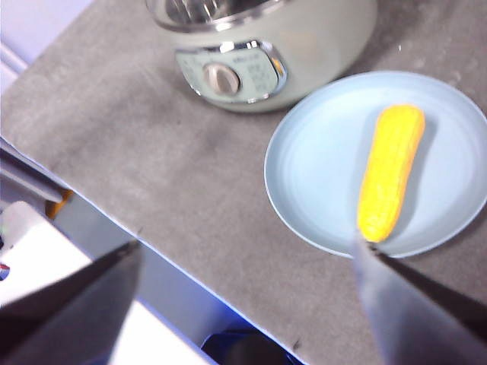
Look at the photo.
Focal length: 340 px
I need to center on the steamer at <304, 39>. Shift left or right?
Easy: right.
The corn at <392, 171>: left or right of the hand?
right
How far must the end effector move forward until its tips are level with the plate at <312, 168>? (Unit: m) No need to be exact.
0.22 m or so.
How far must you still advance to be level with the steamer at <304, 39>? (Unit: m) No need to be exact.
About 0.24 m, forward only.
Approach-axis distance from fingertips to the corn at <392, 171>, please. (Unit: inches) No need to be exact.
6 in from the fingertips.
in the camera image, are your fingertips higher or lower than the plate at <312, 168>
The fingertips are lower in the camera image.
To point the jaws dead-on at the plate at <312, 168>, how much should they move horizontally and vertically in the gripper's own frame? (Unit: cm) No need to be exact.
Shift 7 cm right and 4 cm down.
